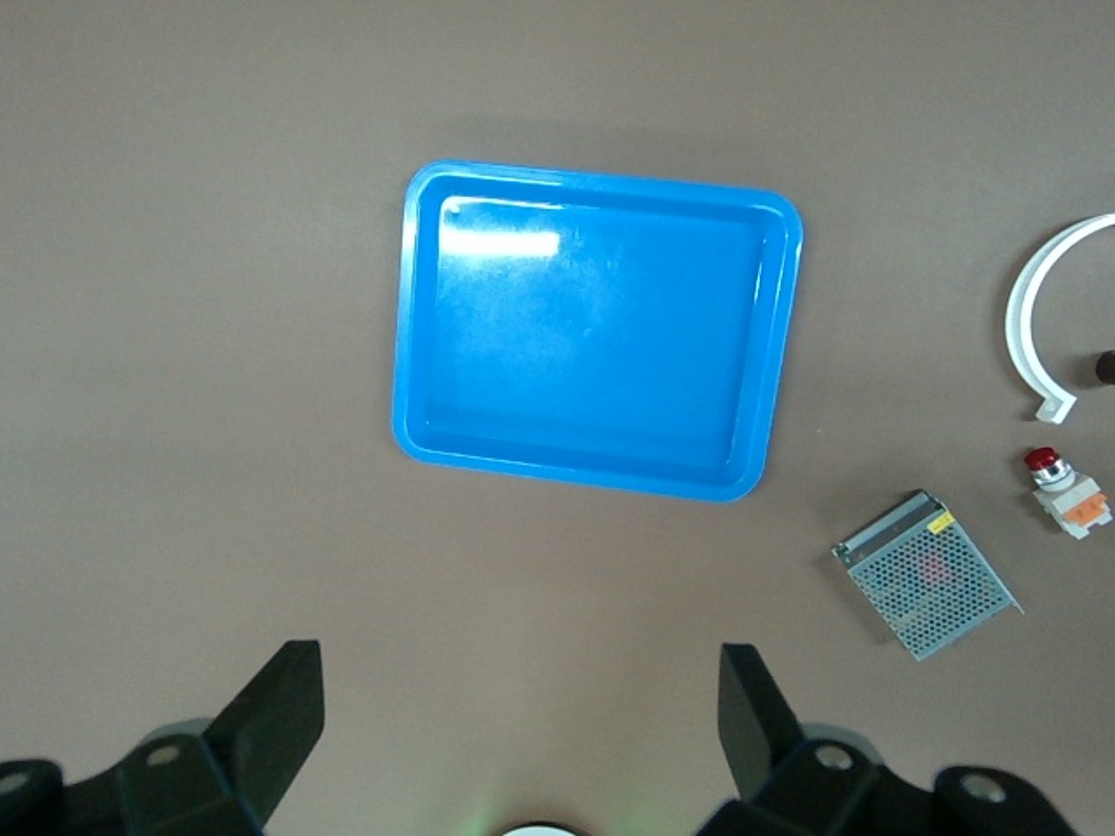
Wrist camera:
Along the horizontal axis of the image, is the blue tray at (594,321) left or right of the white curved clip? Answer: Left.
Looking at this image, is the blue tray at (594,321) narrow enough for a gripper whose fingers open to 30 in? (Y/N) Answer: Y.
